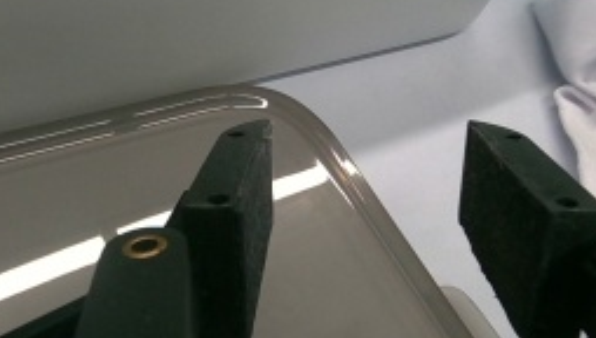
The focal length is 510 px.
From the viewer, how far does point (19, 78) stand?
0.468 feet

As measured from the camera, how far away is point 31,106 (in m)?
0.153

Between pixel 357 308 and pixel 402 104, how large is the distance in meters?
0.094

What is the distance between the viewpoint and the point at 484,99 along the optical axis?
0.223m

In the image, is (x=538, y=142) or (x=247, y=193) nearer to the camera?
(x=247, y=193)

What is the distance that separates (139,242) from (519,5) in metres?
0.274

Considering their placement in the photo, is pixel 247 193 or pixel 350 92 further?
pixel 350 92

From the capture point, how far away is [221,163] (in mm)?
86

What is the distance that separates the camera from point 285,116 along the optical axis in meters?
0.189

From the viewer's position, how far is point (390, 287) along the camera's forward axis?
0.157 meters

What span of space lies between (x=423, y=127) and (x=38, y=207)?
14.0 cm

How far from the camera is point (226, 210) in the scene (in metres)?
0.074

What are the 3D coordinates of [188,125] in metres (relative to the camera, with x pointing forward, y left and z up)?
(0.177, 0.037, 0.015)

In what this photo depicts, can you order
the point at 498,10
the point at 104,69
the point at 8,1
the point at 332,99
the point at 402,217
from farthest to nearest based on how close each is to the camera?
the point at 498,10
the point at 332,99
the point at 402,217
the point at 104,69
the point at 8,1

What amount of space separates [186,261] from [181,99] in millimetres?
122

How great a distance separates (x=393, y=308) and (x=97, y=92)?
0.370ft

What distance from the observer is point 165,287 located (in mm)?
62

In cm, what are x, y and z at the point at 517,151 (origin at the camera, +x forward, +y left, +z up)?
(8.7, -3.8, 0.3)

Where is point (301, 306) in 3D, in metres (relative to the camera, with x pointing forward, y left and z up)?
(0.149, -0.001, -0.039)

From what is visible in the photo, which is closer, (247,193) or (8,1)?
(247,193)

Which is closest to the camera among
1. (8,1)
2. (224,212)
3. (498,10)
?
(224,212)

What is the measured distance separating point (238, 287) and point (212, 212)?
13 mm

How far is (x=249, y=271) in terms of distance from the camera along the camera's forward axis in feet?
0.266
